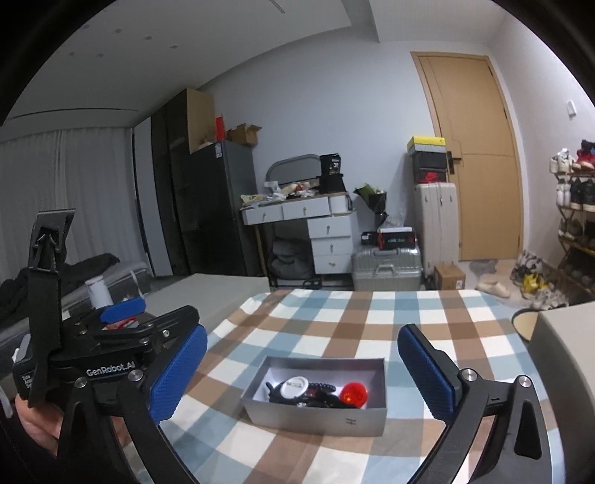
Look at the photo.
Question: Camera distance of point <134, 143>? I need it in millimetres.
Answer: approximately 2367 millimetres

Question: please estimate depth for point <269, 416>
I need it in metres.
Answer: approximately 0.244 metres

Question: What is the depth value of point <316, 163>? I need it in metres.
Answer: approximately 2.019 metres

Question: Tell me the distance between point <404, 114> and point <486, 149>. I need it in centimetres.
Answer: approximately 85.7 centimetres

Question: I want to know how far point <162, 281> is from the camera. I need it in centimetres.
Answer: approximately 268.3 centimetres

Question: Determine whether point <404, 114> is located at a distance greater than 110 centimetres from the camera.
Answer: yes

